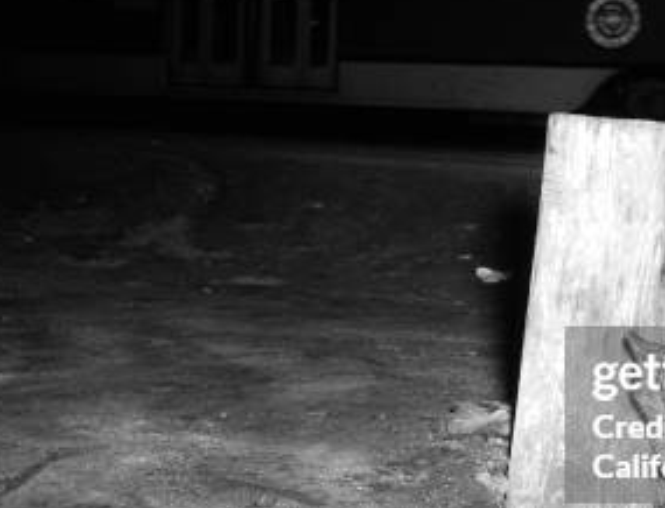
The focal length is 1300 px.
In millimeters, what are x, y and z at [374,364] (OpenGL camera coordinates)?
(152, -397, -4655)

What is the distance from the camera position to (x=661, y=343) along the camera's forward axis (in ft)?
9.43

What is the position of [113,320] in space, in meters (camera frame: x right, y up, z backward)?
(-0.89, -0.27, -5.38)

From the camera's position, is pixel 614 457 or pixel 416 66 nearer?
pixel 614 457

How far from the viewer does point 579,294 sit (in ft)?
9.34

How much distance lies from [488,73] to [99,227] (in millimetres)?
4067

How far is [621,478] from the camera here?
9.41 ft

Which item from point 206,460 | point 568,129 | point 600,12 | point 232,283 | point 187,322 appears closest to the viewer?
point 568,129

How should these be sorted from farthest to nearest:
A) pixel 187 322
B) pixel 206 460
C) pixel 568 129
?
pixel 187 322 → pixel 206 460 → pixel 568 129

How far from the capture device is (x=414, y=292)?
628 cm

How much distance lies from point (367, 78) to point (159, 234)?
13.4 ft

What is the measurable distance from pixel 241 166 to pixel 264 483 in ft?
16.8

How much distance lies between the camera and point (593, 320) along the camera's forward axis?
9.32 feet

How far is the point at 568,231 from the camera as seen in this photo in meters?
2.85

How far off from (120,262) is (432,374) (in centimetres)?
281

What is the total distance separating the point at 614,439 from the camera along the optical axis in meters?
2.85

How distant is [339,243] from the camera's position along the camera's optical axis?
7.20 m

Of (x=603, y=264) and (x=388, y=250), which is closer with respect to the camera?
(x=603, y=264)

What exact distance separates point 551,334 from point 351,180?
5.00 meters

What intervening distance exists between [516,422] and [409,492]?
0.42 meters

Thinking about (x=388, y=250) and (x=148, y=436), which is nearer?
(x=148, y=436)

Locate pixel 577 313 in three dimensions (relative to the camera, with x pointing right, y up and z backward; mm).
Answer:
(544, -133, -2849)

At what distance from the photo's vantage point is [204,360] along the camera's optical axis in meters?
4.69
